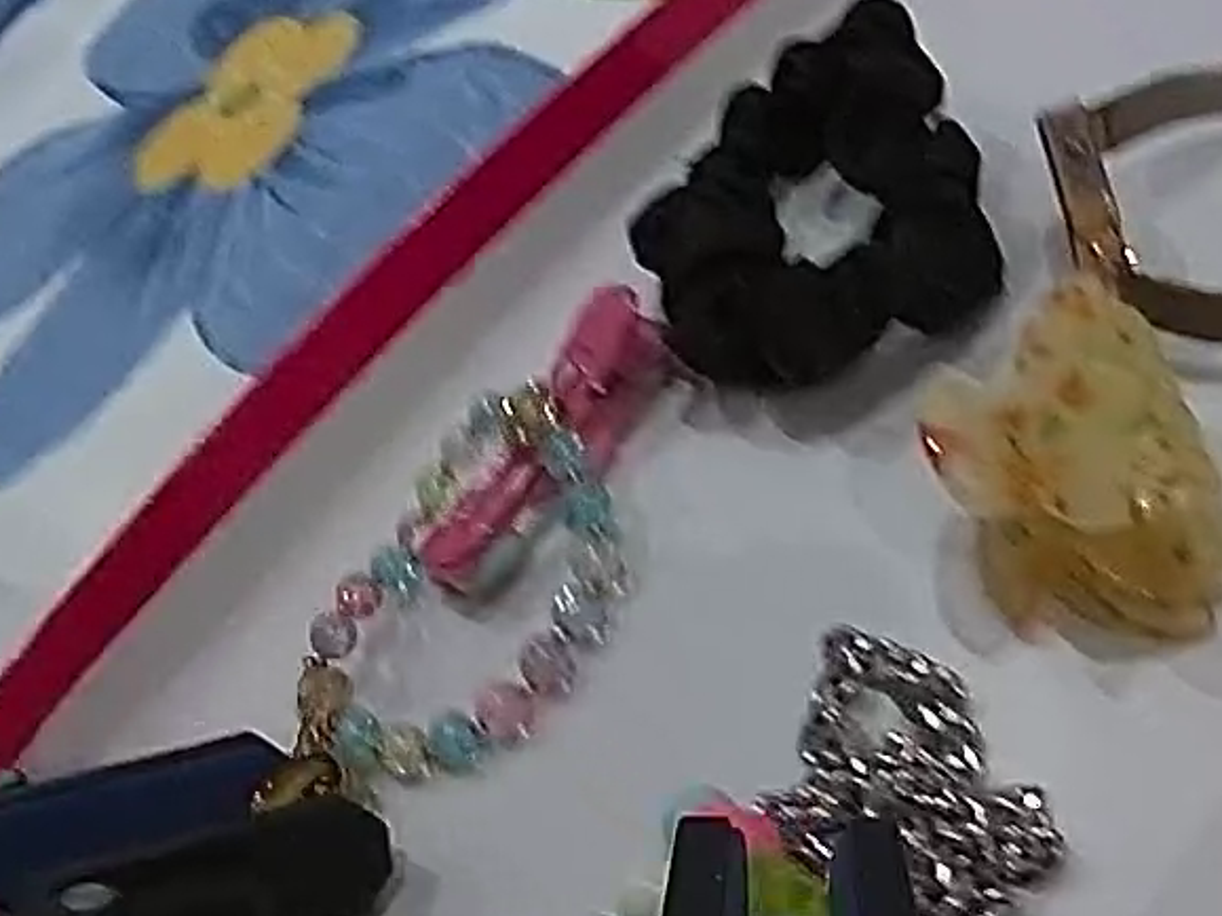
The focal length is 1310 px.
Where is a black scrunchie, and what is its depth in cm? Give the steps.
Position in the image: (855, 96)
Opposite edges: (659, 284), (967, 135)
Span in pixels = sqrt((967 - 659)**2 + (284 - 135)**2) = 342 px
True span ~ 5.6 cm
Distance from the camera = focal length * true span / span in pixels = 1310 * 5.6 / 342 = 21.5 cm
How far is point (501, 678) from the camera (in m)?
0.197
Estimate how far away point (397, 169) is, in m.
0.288
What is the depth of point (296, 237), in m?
0.290
